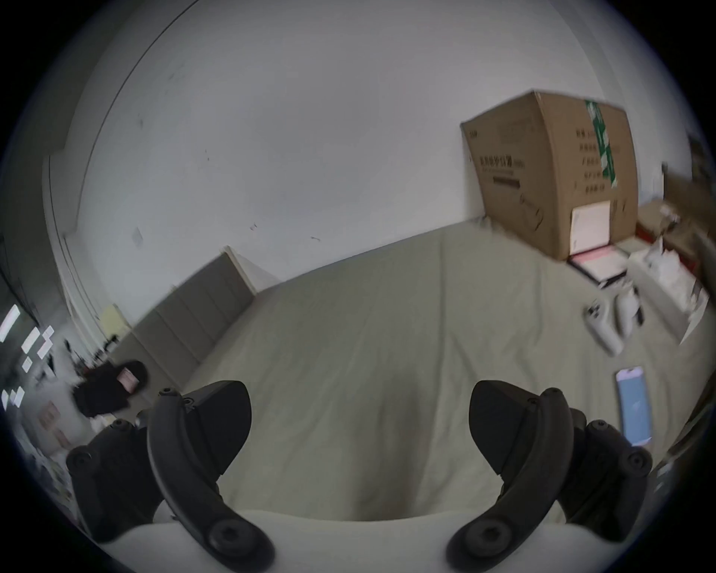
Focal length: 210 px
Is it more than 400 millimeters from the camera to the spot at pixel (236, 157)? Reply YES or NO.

YES

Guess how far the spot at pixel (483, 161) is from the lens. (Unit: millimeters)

719 millimeters

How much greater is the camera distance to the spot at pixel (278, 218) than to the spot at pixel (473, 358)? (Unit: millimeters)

753 millimeters

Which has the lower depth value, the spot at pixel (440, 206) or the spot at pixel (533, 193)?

The spot at pixel (533, 193)

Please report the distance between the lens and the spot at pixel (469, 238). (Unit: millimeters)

789 millimeters

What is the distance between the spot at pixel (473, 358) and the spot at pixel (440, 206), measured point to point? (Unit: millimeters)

857 millimeters

